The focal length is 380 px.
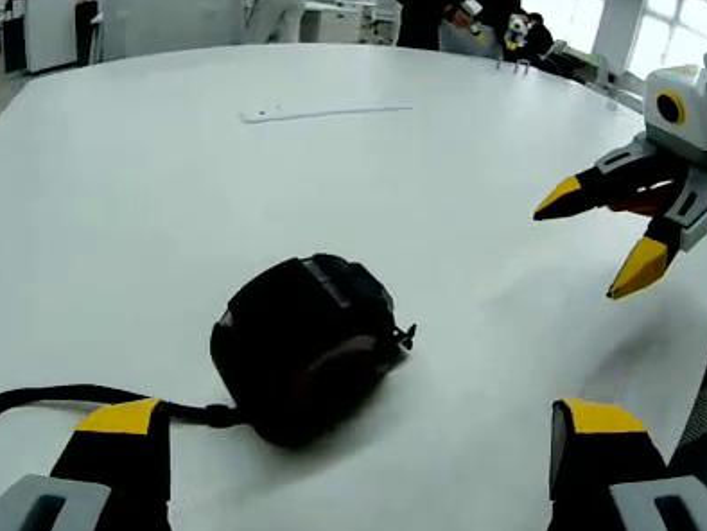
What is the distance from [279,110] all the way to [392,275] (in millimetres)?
363

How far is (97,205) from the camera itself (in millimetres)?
301

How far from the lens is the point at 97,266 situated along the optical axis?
0.811ft

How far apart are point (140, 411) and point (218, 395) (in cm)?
10.8

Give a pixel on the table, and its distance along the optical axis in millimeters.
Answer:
(349, 182), 388 millimeters

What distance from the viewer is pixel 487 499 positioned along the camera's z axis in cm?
16.4

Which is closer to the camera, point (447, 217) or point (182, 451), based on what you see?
point (182, 451)

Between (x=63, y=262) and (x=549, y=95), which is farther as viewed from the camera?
(x=549, y=95)

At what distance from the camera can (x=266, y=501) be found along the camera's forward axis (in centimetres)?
15.4

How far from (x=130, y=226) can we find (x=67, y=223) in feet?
0.235

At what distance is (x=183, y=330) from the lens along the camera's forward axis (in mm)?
222

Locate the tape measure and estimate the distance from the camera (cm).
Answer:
[305, 345], 14.2 cm

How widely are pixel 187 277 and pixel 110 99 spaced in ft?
1.628

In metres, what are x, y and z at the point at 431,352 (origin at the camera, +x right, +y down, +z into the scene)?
(0.050, 0.057, 0.237)

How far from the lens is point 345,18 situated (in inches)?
113.25

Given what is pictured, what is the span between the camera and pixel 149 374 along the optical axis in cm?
19.4

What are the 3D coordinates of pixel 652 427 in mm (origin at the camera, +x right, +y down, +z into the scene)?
(210, 124, 191)

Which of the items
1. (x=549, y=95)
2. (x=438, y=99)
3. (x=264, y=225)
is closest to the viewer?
(x=264, y=225)

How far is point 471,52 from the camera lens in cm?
136.8
